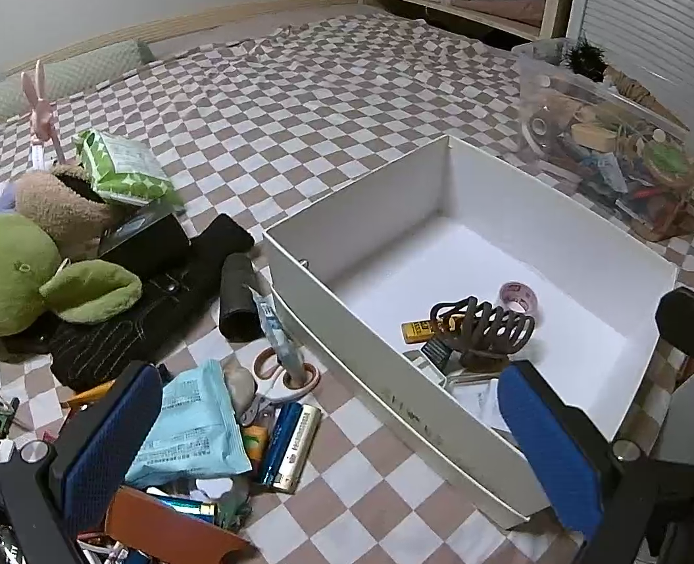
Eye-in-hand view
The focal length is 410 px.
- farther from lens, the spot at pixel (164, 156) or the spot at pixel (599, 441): the spot at pixel (164, 156)
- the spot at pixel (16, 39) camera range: 69 cm
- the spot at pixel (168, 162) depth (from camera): 60 cm
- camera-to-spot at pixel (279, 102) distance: 75 cm
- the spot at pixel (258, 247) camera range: 48 cm
